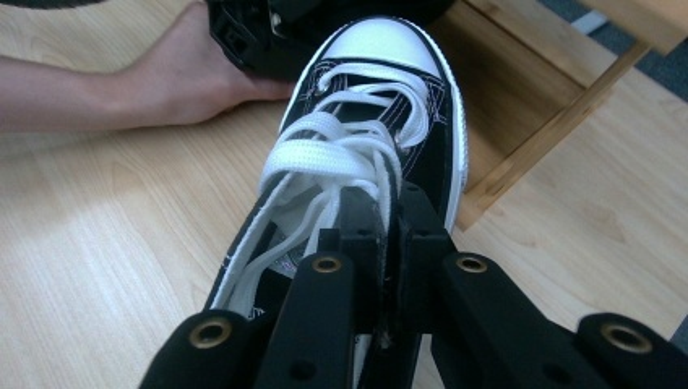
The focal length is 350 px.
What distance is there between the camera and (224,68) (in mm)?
256

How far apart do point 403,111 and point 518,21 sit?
1.087ft

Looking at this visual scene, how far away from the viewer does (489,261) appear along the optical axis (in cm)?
7.3

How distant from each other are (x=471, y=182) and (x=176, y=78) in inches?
9.50

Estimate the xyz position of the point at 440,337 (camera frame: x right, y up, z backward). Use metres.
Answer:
(0.021, -0.031, -0.076)

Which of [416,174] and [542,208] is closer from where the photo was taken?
[416,174]

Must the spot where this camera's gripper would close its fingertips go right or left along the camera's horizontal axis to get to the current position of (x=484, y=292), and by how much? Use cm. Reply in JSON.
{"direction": "right", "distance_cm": 1.7}

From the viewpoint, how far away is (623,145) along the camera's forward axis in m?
0.327

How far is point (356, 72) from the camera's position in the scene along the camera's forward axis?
0.147m

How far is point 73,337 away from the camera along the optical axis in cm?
23.2

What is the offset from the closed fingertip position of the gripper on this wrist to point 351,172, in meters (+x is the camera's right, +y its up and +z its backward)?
(-0.007, 0.013, 0.012)

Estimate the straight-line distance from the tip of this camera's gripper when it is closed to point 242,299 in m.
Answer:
0.052

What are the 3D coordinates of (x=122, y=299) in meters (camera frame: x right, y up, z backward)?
(-0.153, -0.073, -0.243)

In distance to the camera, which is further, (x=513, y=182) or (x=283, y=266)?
(x=513, y=182)

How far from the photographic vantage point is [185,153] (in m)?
0.295

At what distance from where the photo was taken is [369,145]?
10.5 cm

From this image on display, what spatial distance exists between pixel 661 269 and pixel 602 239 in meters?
0.047

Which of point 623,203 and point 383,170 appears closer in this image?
point 383,170

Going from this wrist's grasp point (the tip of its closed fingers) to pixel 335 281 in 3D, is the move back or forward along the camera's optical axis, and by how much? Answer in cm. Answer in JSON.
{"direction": "back", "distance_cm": 4.5}

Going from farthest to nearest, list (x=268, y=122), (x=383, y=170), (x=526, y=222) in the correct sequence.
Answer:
(x=268, y=122), (x=526, y=222), (x=383, y=170)

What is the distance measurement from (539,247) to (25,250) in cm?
38.7

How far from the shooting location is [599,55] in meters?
0.367

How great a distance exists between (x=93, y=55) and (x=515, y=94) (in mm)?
406

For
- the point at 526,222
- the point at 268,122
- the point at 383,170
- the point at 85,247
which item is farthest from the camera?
the point at 268,122

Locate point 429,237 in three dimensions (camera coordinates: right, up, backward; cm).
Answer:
(1.9, -1.0, -7.8)

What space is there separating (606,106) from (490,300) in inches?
15.05

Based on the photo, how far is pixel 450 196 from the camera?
0.140 meters
